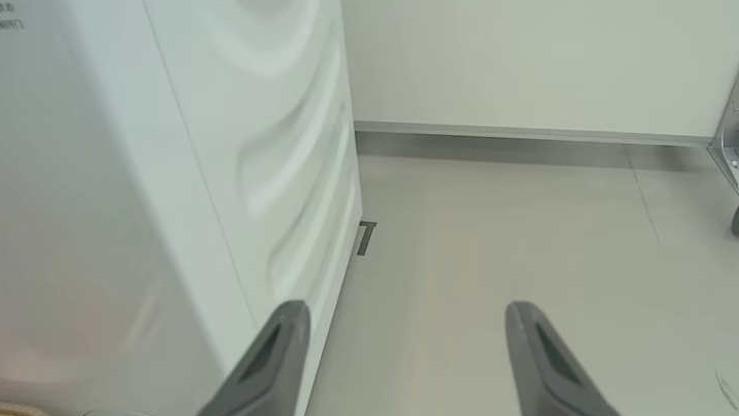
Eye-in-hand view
more distant of pixel (250, 165) / pixel (72, 78):
pixel (250, 165)
more distant of pixel (51, 328) / pixel (84, 29):
pixel (51, 328)
more distant of pixel (184, 196) / pixel (735, 249):
pixel (735, 249)
distance from pixel (72, 78) to pixel (84, 29) (cm):
2
distance camera to pixel (434, 285) (cm):
71
distance between pixel (434, 285) and pixel (51, 328) (cm):
48
